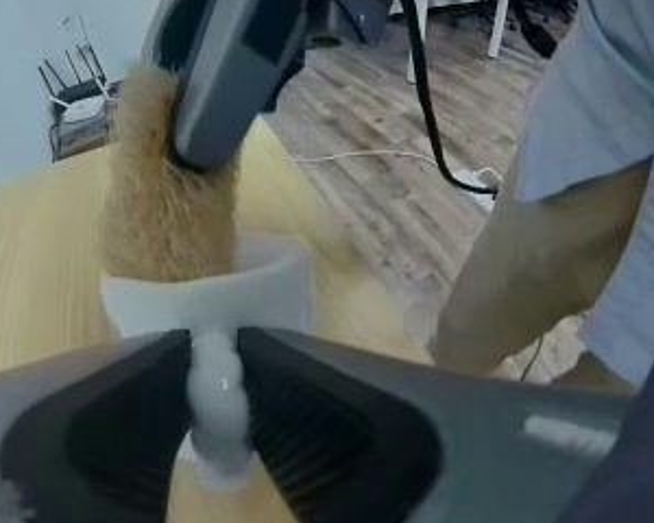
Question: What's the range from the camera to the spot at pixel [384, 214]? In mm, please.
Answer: I'd say 1184 mm.

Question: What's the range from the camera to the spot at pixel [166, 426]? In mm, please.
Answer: I'd say 92 mm.

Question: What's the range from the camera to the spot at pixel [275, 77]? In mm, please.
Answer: I'd say 102 mm.

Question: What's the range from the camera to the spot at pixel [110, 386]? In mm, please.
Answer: I'd say 64 mm.

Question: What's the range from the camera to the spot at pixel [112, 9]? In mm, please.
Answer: I'd say 1238 mm.

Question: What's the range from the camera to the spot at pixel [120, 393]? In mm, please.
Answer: I'd say 67 mm.

